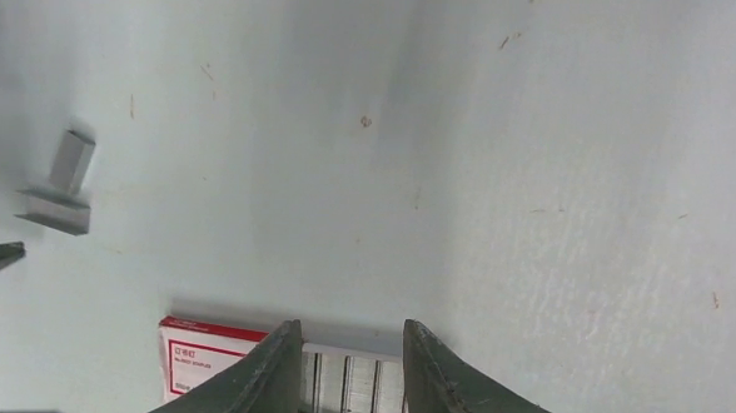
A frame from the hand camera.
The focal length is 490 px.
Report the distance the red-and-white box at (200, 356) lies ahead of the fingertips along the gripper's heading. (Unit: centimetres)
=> 3.0 centimetres
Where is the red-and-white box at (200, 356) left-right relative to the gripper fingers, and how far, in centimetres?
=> left 6.8 centimetres
